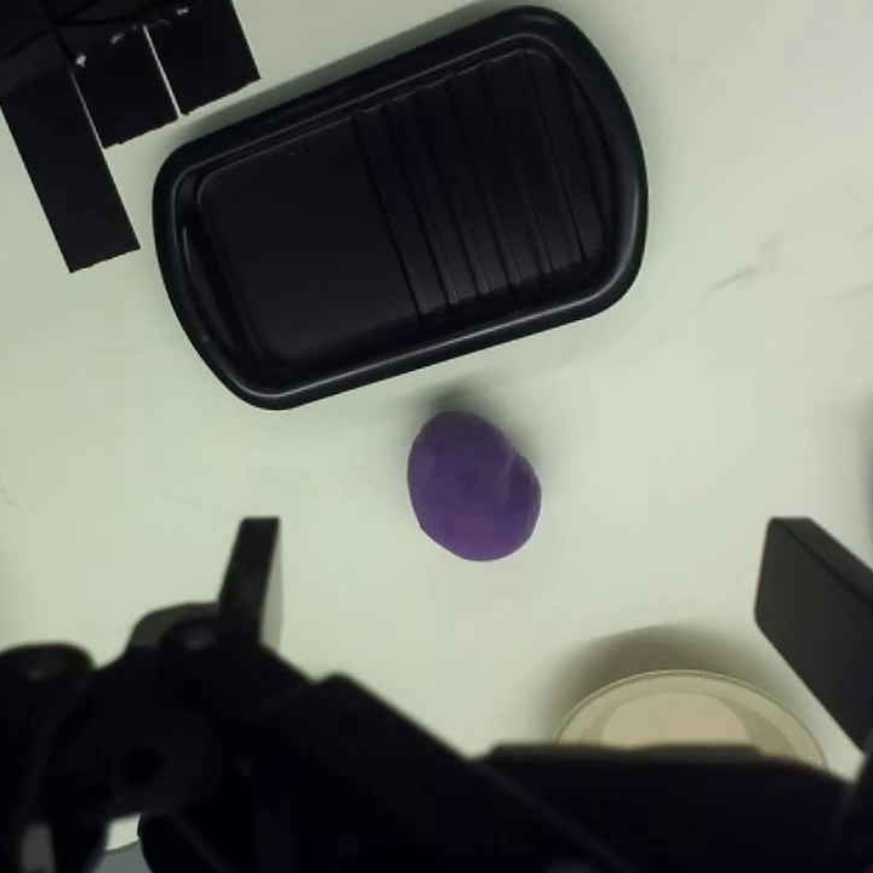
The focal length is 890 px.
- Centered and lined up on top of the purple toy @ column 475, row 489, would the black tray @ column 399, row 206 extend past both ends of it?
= yes
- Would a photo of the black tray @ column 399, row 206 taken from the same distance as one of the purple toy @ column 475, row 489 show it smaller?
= no
